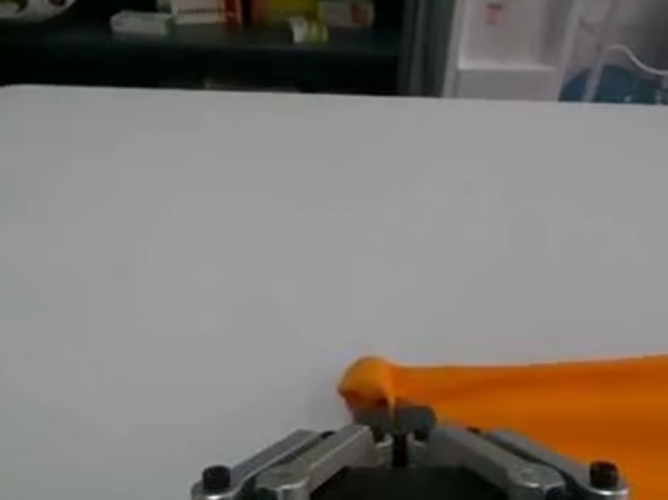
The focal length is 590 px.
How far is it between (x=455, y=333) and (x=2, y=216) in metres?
0.248

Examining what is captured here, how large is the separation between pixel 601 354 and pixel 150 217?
23.9cm

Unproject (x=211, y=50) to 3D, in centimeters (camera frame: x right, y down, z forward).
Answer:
(-29.4, -47.8, 144.3)

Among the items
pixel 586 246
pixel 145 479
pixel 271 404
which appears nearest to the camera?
pixel 145 479

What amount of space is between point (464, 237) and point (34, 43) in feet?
4.645

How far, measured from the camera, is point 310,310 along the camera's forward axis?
27.1cm

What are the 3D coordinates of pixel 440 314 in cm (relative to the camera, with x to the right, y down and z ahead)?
(5.0, 3.0, 27.0)

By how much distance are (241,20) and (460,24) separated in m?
0.584

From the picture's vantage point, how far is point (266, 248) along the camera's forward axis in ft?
1.004

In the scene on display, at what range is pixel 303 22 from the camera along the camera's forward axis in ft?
4.798

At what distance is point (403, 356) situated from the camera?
250mm

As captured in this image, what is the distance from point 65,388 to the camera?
0.774 ft

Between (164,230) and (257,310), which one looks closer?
(257,310)

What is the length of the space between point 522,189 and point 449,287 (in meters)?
0.105

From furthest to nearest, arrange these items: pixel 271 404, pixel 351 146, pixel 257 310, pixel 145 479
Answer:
pixel 351 146
pixel 257 310
pixel 271 404
pixel 145 479

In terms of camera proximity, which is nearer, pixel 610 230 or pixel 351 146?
pixel 610 230

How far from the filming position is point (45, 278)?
28.6 centimetres

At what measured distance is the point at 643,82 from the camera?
153.7 cm

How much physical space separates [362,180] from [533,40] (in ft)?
3.917

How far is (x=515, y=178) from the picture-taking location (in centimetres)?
36.0

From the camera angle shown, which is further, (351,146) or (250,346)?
(351,146)

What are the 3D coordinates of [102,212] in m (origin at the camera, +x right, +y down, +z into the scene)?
(-0.126, -0.020, 0.327)

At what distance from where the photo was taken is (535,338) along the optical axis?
25.8cm
